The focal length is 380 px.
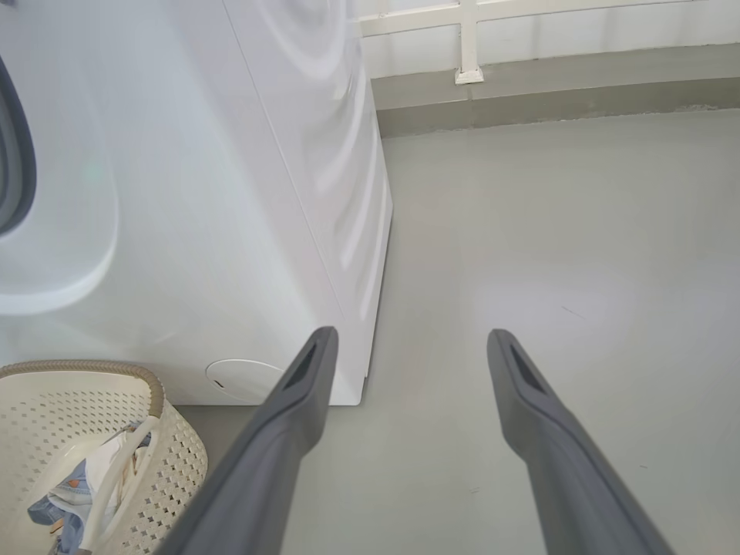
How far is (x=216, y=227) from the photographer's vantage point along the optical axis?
0.836ft

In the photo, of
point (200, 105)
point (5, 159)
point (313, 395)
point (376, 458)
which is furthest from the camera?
point (376, 458)

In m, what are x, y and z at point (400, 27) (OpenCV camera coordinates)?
(0.065, -0.541, 0.812)

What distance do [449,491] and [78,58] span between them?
1.393ft

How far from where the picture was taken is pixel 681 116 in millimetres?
781

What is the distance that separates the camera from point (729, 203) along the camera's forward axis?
55.8 cm

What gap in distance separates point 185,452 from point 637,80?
109.3 cm

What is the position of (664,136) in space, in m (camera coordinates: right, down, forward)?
(0.609, -0.294, 0.735)

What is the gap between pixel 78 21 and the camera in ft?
0.572

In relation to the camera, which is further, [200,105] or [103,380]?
[103,380]

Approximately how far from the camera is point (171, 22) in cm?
17.0

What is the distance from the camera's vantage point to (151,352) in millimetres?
394

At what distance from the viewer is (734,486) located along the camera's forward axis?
0.310m

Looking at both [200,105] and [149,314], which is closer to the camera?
[200,105]

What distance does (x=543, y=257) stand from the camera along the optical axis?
563 millimetres

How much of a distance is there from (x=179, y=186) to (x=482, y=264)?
0.451 meters

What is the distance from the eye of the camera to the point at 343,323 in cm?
37.9

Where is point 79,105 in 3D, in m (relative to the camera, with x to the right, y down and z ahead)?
(-0.164, -0.097, 0.221)

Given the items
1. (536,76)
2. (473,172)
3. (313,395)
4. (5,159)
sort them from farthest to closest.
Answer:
(536,76)
(473,172)
(5,159)
(313,395)

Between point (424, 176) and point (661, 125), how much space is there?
1.746ft

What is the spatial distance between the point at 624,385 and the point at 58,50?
539 millimetres

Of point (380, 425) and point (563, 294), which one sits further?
point (563, 294)

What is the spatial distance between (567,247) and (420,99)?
0.508m
